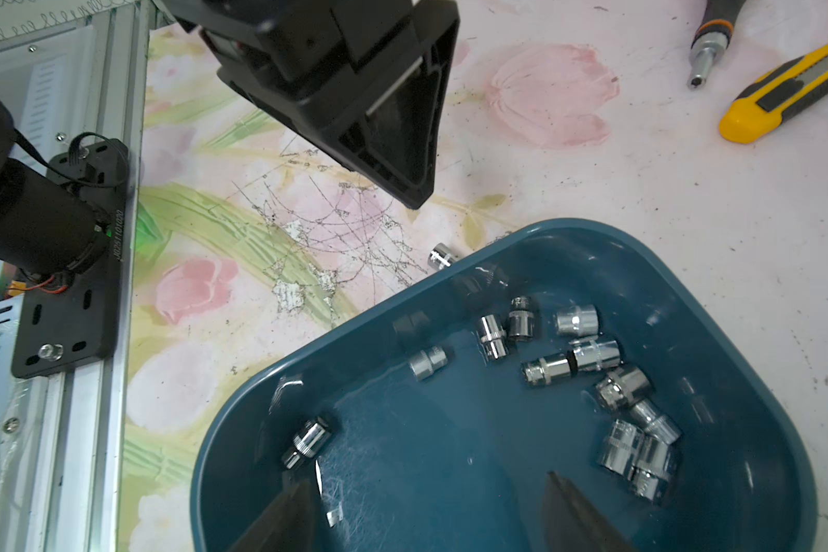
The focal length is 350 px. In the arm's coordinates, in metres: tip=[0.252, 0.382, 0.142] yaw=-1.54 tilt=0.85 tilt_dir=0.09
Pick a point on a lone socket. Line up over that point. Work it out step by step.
Lone socket: pixel (307, 441)
Where the gripper would land: (438, 476)
Gap right in the picture: about -0.078 m
Gap up in the picture: about 0.017 m
Picture right, in the arm's axes = (cos(yaw), sin(yaw)) = (cos(-1.54), sin(-1.54)) = (0.031, -1.000)
Picture up, in the arm's axes = (-sin(yaw), cos(yaw)) = (1.000, 0.031)
Move = gap right * picture right + gap up * picture up = -0.078 * (0.031, -1.000) + 0.017 * (1.000, 0.031) = (0.015, 0.079) m
Target = tip + move = (0.252, 0.382) + (0.015, 0.079) = (0.267, 0.461) m
Distance to move = sqrt(0.015^2 + 0.079^2) = 0.080 m
Lined up to begin with (within 0.02 m)? 0.080 >= 0.02, so no
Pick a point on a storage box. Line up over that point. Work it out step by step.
Storage box: pixel (631, 249)
Where the gripper would land: (438, 476)
Gap right in the picture: about 0.100 m
Gap up in the picture: about 0.099 m
Picture right, in the arm's axes = (cos(yaw), sin(yaw)) = (cos(-1.54), sin(-1.54)) = (0.031, -1.000)
Picture up, in the arm's axes = (-sin(yaw), cos(yaw)) = (1.000, 0.031)
Move = gap right * picture right + gap up * picture up = 0.100 * (0.031, -1.000) + 0.099 * (1.000, 0.031) = (0.102, -0.097) m
Target = tip + move = (0.252, 0.382) + (0.102, -0.097) = (0.354, 0.285) m
Distance to move = sqrt(0.102^2 + (-0.097)^2) = 0.141 m
Lined up to begin with (within 0.02 m)? 0.141 >= 0.02, so no
